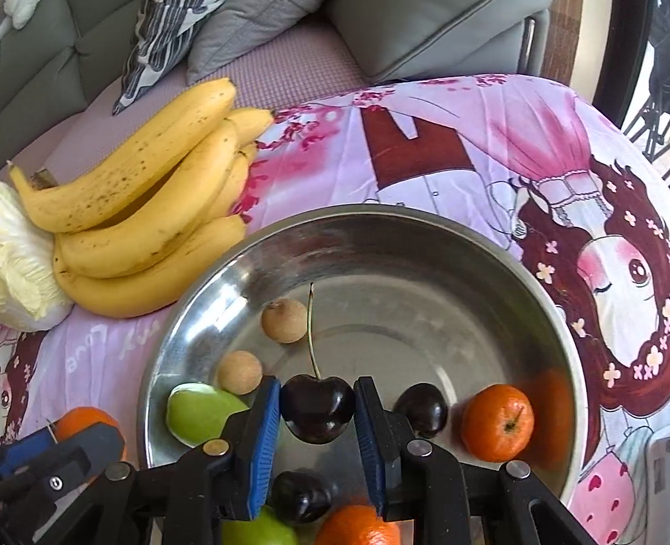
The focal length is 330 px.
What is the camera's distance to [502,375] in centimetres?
15.7

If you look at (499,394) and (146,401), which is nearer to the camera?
(499,394)

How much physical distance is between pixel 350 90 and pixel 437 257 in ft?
0.86

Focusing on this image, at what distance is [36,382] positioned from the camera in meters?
0.21

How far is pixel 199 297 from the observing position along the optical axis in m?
0.18

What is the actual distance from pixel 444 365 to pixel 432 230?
7.4 cm

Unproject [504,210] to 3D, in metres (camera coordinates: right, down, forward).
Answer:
(0.120, -0.045, 0.209)

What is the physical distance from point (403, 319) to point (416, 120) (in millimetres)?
193

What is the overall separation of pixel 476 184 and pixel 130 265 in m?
0.25

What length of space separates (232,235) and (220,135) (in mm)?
73

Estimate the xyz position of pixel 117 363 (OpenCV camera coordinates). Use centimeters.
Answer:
(-16.7, 6.8, 20.7)

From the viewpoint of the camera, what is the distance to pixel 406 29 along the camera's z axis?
0.29 meters

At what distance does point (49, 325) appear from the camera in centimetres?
22.2

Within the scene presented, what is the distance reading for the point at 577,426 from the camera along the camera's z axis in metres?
0.11

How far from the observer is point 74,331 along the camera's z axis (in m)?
0.22

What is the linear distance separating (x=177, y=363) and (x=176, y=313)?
3.0 centimetres

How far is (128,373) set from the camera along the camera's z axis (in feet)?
0.66

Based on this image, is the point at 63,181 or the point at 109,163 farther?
the point at 63,181

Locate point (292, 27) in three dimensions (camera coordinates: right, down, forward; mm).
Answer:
(-62, -411, 435)

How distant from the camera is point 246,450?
2.98 inches

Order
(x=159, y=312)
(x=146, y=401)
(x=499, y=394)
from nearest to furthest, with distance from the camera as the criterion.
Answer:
(x=499, y=394) < (x=146, y=401) < (x=159, y=312)

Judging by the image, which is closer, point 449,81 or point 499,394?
point 499,394

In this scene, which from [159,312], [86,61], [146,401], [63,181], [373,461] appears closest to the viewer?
[373,461]
